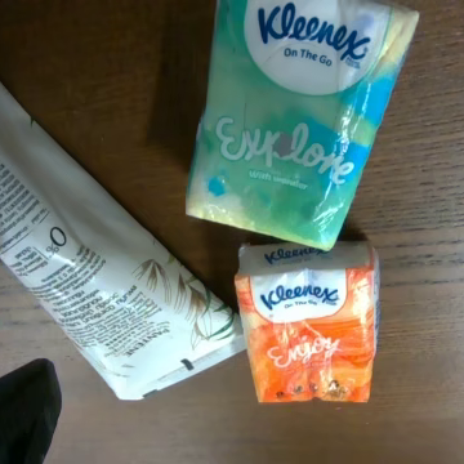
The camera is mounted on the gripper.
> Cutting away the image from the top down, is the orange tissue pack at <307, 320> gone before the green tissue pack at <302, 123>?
no
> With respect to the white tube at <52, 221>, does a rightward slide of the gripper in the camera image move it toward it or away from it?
away from it
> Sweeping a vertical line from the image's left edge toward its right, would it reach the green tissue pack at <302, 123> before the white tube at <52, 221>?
no
